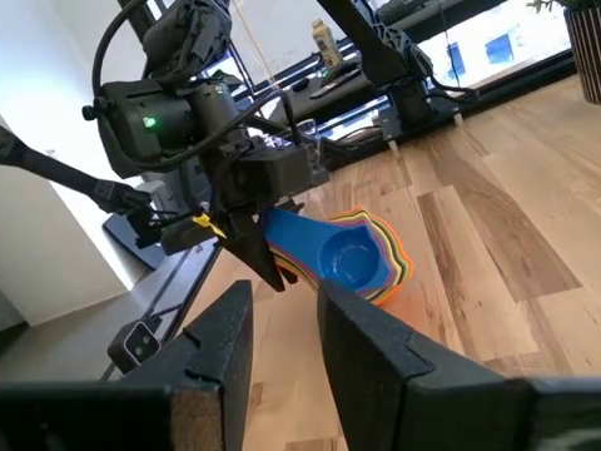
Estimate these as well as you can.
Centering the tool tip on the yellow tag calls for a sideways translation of 52 mm to the left.
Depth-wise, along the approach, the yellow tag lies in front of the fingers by 225 mm.
